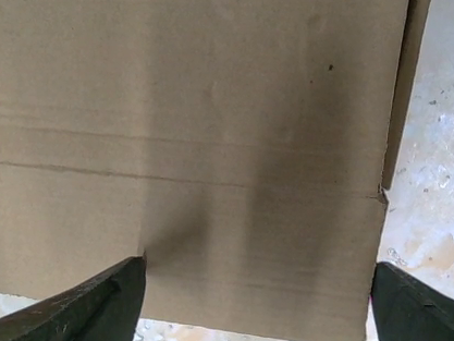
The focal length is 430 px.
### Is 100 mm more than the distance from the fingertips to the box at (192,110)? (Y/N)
Y

